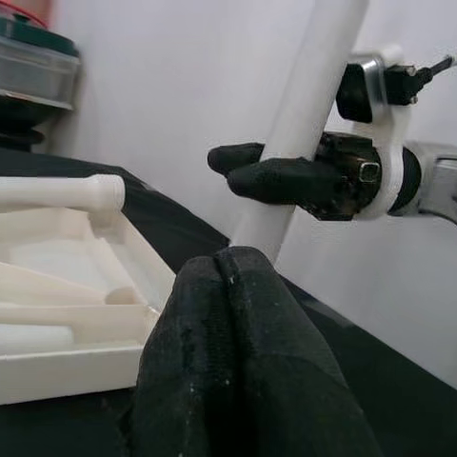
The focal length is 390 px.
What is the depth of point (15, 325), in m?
0.280
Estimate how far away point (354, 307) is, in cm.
50.1
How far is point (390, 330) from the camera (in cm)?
46.6
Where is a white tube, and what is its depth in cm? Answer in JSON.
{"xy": [99, 192], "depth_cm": 49.9}
